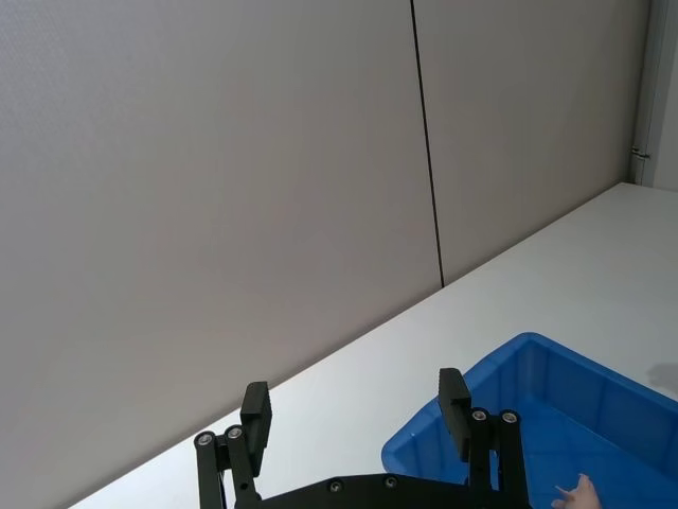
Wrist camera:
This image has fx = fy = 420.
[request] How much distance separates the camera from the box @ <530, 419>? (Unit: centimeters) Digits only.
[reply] 35.5
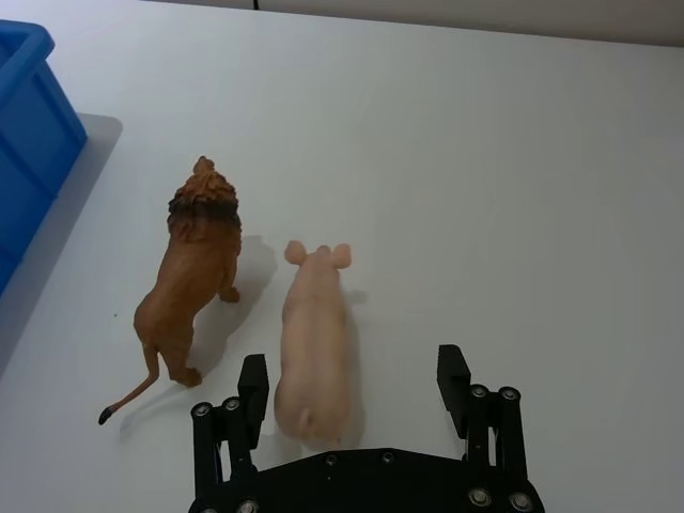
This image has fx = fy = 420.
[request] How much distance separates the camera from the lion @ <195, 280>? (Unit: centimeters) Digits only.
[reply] 18.6
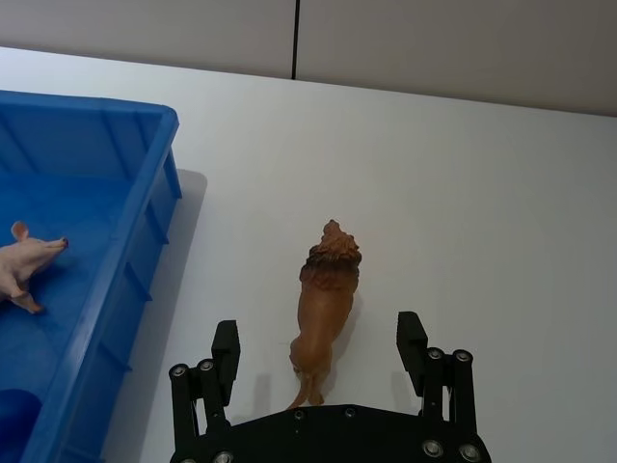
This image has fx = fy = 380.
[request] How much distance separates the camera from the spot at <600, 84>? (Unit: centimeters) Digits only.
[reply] 41.0
